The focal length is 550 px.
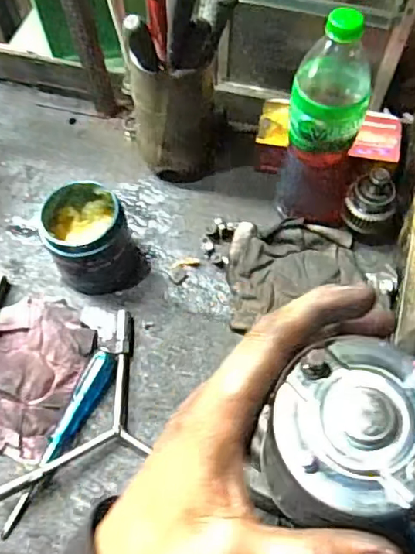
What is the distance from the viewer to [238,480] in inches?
8.90

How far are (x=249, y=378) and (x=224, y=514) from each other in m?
0.05

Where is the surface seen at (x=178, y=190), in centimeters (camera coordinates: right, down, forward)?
(-3.9, -11.4, 73.2)

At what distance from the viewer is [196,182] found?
2.403ft

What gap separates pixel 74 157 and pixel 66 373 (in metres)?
0.31

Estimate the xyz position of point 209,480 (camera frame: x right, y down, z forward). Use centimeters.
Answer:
(0.1, 8.1, 22.2)

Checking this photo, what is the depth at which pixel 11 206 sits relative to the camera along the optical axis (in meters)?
0.73

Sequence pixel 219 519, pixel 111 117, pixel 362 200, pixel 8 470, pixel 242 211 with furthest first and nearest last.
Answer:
pixel 111 117, pixel 242 211, pixel 362 200, pixel 8 470, pixel 219 519

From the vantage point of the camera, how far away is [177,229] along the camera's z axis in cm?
70.2

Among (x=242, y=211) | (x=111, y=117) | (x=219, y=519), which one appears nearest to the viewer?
(x=219, y=519)

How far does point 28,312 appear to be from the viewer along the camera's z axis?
25.20 inches

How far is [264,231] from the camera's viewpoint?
664 millimetres

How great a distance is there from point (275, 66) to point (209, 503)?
2.165 ft

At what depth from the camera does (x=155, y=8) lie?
0.53 metres

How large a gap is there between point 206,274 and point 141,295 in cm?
8.2

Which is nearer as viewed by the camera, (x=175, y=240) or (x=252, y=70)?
(x=175, y=240)

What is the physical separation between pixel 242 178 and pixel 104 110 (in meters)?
0.22

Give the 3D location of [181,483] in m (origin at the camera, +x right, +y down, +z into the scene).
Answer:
(-0.010, 0.083, 0.225)

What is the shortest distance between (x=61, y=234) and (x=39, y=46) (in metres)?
0.50

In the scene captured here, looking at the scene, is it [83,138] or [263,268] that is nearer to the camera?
[263,268]

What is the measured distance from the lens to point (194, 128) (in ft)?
2.15

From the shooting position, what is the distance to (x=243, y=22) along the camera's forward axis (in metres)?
0.72

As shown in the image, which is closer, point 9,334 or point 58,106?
point 9,334
